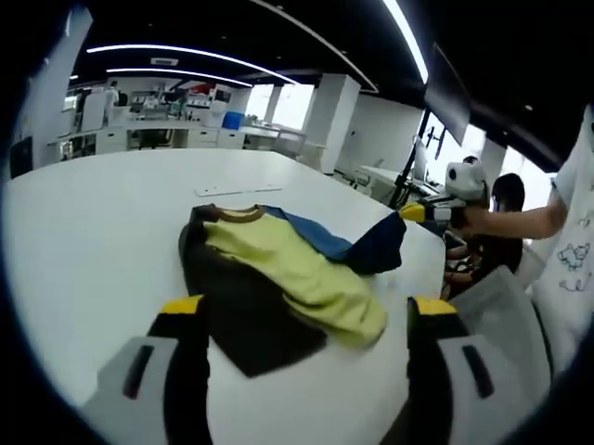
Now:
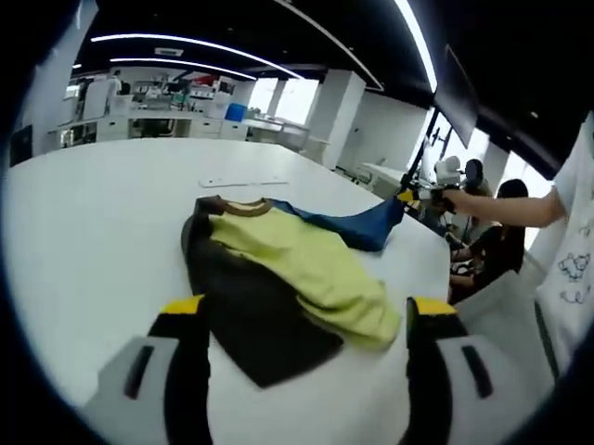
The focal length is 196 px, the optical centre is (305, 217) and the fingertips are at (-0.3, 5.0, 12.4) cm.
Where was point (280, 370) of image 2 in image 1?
[267, 362]
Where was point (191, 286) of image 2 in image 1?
[187, 287]
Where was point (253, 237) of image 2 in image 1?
[245, 242]
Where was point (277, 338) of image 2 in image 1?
[264, 333]
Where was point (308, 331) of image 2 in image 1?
[294, 327]
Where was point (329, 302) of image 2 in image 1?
[314, 299]
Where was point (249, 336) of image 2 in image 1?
[238, 331]
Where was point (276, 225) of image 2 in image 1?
[267, 230]
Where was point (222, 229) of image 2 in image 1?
[216, 235]
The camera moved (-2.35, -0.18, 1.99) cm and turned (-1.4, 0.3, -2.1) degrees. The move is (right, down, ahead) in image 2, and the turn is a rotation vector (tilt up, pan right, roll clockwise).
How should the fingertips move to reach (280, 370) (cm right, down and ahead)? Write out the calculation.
Same point in image 1: (267, 362)
Lens distortion: too large to triangulate
Estimated depth ≈ 14.9 cm
Right of the camera ≈ -2.5 cm
Down from the camera ≈ 15.2 cm
From the fingertips = (right, down, depth) - fingertips = (-2.5, 15.2, 14.9) - (-0.3, 5.0, 12.4) = (-2.2, 10.2, 2.5) cm
Is that point where the fingertips would close? no
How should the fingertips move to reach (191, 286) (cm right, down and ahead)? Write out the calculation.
Same point in image 1: (187, 287)
Lens distortion: too large to triangulate
Estimated depth ≈ 18.3 cm
Right of the camera ≈ -12.8 cm
Down from the camera ≈ 7.7 cm
From the fingertips = (right, down, depth) - fingertips = (-12.8, 7.7, 18.3) - (-0.3, 5.0, 12.4) = (-12.5, 2.7, 5.9) cm
Is that point where the fingertips would close? no
